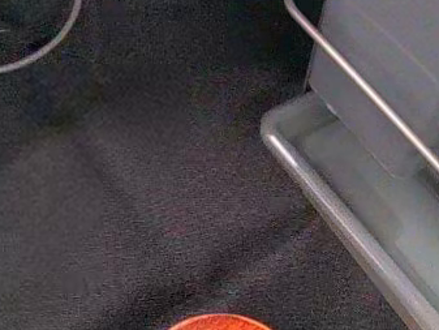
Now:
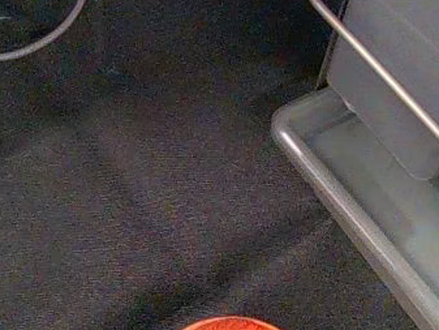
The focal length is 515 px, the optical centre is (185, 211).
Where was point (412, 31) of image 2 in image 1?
[383, 36]
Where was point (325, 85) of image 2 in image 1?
[309, 89]
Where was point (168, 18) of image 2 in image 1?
[161, 27]
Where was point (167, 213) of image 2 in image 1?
[160, 216]
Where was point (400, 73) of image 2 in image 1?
[375, 76]
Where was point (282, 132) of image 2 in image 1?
[270, 135]
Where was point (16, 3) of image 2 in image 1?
[14, 16]
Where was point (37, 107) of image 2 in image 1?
[34, 116]
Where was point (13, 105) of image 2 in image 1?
[12, 114]
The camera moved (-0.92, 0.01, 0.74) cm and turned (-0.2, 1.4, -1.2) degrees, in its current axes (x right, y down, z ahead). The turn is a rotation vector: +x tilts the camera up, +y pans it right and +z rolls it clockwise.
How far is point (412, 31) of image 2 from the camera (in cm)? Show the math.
Same point in image 1: (383, 36)
Lens distortion: small
Corrected for the turn = (383, 36) rotated by (0.2, -1.4, 1.2) degrees = (373, 40)
Parallax in x = 373 − 412 = -39 px
Pixels from centre = 373 − 185 = 188 px
Depth = (focal length × move right − pixels from centre × move ahead) / parallax = (515 × (-0.92) − 188 × 0.74) / (-39) = (-473.8 − 139.12) / (-39) = -612.92 / (-39) = 15.7 cm
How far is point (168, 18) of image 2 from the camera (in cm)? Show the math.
Same point in image 1: (161, 27)
Lens distortion: small
Corrected for the turn = (161, 27) rotated by (0.2, -1.4, 1.2) degrees = (152, 24)
Parallax in x = 152 − 168 = -16 px
Pixels from centre = 152 − 185 = -33 px
Depth = (focal length × move right − pixels from centre × move ahead) / parallax = (515 × (-0.92) − (-33) × 0.74) / (-16) = (-473.8 − (-24.42)) / (-16) = -449.38 / (-16) = 28.1 cm
